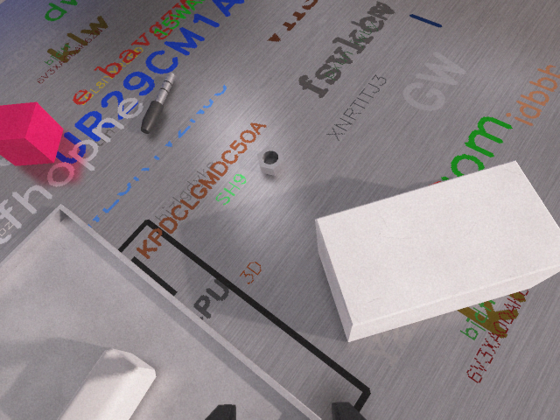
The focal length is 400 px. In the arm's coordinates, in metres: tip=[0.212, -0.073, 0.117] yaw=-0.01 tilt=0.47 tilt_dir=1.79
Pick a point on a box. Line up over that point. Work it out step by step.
Box: pixel (437, 249)
Where the gripper would land: (300, 407)
Gap right in the picture ~ 0.066 m
Gap up in the picture ~ 0.063 m
Picture right, in the arm's axes = (cos(yaw), sin(yaw)) = (cos(-0.01), sin(-0.01)) = (1.000, -0.010)
Picture up, in the arm's axes = (-sin(yaw), cos(yaw)) = (0.010, 1.000)
Move = gap right * picture right + gap up * picture up = 0.066 * (1.000, -0.010) + 0.063 * (0.010, 1.000) = (0.067, 0.062) m
Target = tip + move = (0.212, -0.073) + (0.067, 0.062) = (0.279, -0.011) m
Distance to move = sqrt(0.067**2 + 0.062**2) = 0.091 m
Already lined up (within 0.02 m)? 0.091 >= 0.02, so no
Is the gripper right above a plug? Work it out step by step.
Plug: pixel (110, 388)
Where the gripper would land: (300, 407)
Gap right in the picture ~ -0.086 m
Gap up in the picture ~ 0.009 m
Picture right, in the arm's axes = (cos(yaw), sin(yaw)) = (cos(-0.01), sin(-0.01)) = (1.000, -0.010)
Picture up, in the arm's axes = (-sin(yaw), cos(yaw)) = (0.010, 1.000)
Move = gap right * picture right + gap up * picture up = -0.086 * (1.000, -0.010) + 0.009 * (0.010, 1.000) = (-0.086, 0.010) m
Target = tip + move = (0.212, -0.073) + (-0.086, 0.010) = (0.126, -0.063) m
Distance to move = sqrt((-0.086)**2 + 0.010**2) = 0.087 m
Lined up (within 0.02 m)? 0.087 >= 0.02, so no
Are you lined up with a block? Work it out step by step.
Block: pixel (28, 134)
Where the gripper would land: (300, 407)
Gap right in the picture ~ -0.174 m
Gap up in the picture ~ 0.165 m
Picture right, in the arm's axes = (cos(yaw), sin(yaw)) = (cos(-0.01), sin(-0.01)) = (1.000, -0.010)
Picture up, in the arm's axes = (-sin(yaw), cos(yaw)) = (0.010, 1.000)
Move = gap right * picture right + gap up * picture up = -0.174 * (1.000, -0.010) + 0.165 * (0.010, 1.000) = (-0.172, 0.167) m
Target = tip + move = (0.212, -0.073) + (-0.172, 0.167) = (0.040, 0.094) m
Distance to move = sqrt((-0.172)**2 + 0.167**2) = 0.240 m
Lined up (within 0.02 m)? 0.240 >= 0.02, so no
